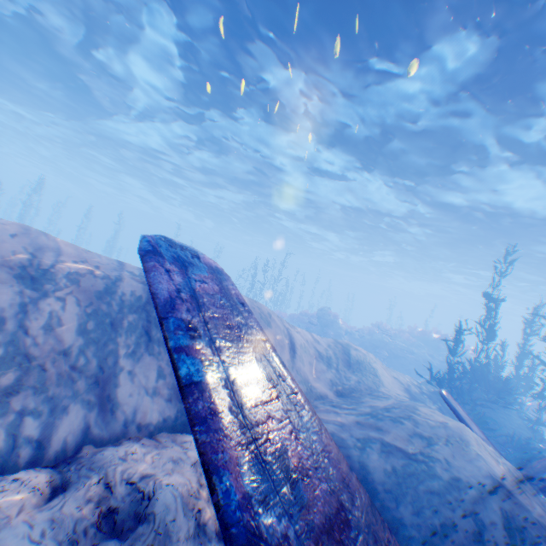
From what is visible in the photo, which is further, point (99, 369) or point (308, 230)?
point (308, 230)

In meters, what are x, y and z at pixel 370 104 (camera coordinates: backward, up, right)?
(-11.99, 7.40, 4.29)

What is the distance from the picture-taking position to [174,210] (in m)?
50.8

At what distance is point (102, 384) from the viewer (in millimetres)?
4230

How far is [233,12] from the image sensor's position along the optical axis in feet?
31.9

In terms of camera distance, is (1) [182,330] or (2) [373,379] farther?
(2) [373,379]

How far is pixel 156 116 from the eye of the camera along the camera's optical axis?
1859 centimetres

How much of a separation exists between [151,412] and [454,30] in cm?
1267

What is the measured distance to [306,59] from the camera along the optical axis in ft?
35.2

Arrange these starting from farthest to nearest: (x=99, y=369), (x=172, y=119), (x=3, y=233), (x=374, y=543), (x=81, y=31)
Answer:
(x=172, y=119)
(x=81, y=31)
(x=3, y=233)
(x=99, y=369)
(x=374, y=543)

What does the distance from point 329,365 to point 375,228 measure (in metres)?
22.1

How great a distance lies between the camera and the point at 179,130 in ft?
64.5

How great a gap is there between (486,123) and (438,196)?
7.20 meters

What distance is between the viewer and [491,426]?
1030 centimetres

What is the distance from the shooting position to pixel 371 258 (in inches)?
1622

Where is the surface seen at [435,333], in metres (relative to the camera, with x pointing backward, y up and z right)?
(-24.77, -5.53, 14.74)

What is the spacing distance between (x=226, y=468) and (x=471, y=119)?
14637 millimetres

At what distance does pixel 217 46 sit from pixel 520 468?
17.7 meters

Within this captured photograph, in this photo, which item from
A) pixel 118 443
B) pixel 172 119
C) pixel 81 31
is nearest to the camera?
pixel 118 443

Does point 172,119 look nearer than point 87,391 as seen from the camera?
No

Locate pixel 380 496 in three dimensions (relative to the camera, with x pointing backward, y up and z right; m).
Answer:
(-4.09, -3.34, 1.62)

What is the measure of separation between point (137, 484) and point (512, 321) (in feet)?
264

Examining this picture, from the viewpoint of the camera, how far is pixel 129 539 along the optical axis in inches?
102
